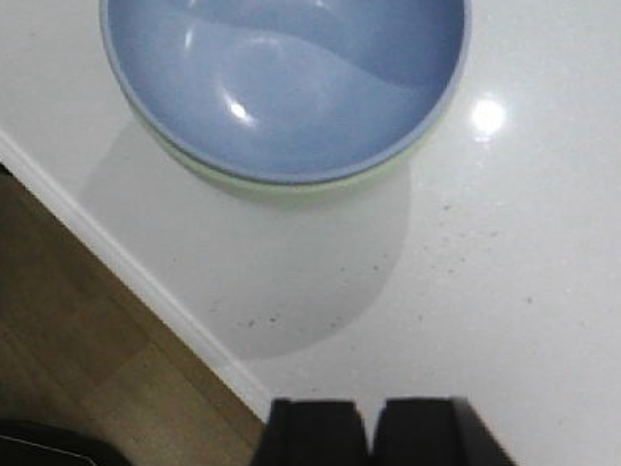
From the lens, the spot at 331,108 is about 34.2cm away.
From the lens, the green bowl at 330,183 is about 28.3cm away.
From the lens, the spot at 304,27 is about 35.2cm away.
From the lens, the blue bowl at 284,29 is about 35.2cm away.
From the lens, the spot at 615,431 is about 30.5cm away.
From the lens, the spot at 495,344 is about 31.8cm away.
